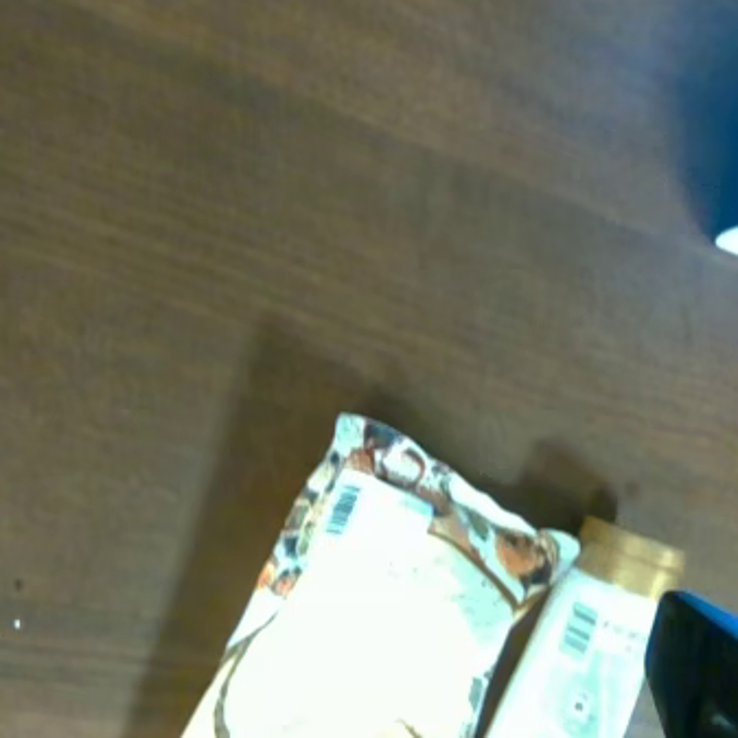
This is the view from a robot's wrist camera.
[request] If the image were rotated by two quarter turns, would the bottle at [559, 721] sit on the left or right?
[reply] left
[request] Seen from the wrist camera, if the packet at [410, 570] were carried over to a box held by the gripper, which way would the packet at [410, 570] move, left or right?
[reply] left
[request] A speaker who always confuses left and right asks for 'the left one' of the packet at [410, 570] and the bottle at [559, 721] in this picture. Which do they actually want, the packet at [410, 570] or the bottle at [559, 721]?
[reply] the bottle
